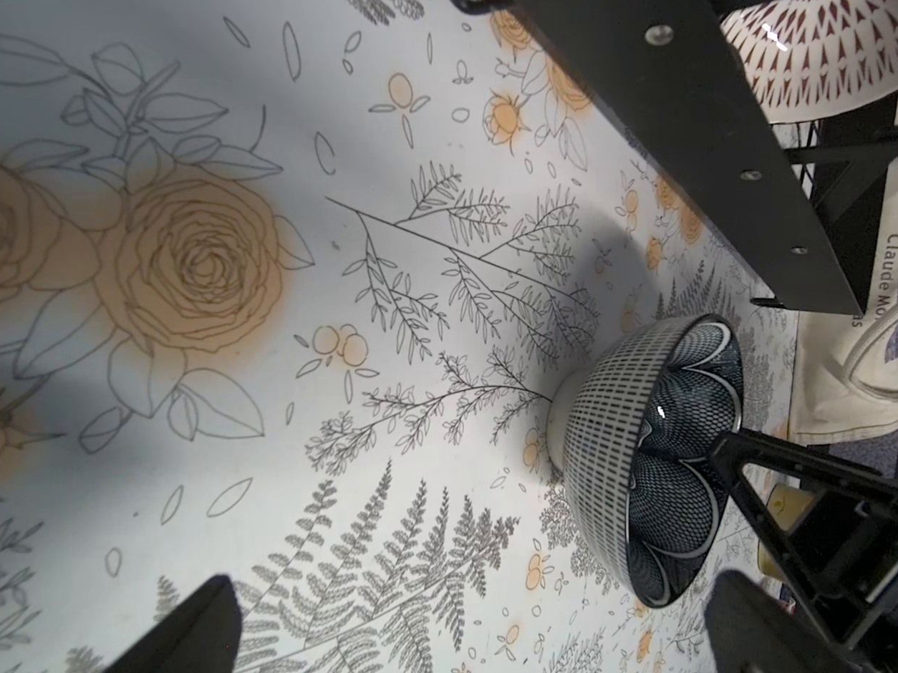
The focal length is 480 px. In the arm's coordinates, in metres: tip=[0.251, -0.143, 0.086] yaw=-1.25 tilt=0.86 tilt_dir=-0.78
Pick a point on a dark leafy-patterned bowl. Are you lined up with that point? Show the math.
Dark leafy-patterned bowl: at (652, 460)
Going straight down, the gripper lands at: (304, 485)
Offset right in the picture: about 0.170 m
Offset up in the picture: about -0.033 m (measured in the arm's xy plane; from this camera angle, the point appears above the landing spot)
Picture right, in the arm's axes = (cos(yaw), sin(yaw)) = (cos(-1.25), sin(-1.25)) = (0.315, -0.949)
Picture up, in the arm's axes = (-sin(yaw), cos(yaw)) = (0.949, 0.315)
Move = offset right * picture right + offset up * picture up = 0.170 * (0.315, -0.949) + (-0.033) * (0.949, 0.315) = (0.022, -0.172) m
Goal = tip + move = (0.251, -0.143) + (0.022, -0.172) = (0.273, -0.315) m
Length of the move = sqrt(0.022^2 + (-0.172)^2) = 0.173 m
Lined up (within 0.02 m)? 0.173 >= 0.02, so no
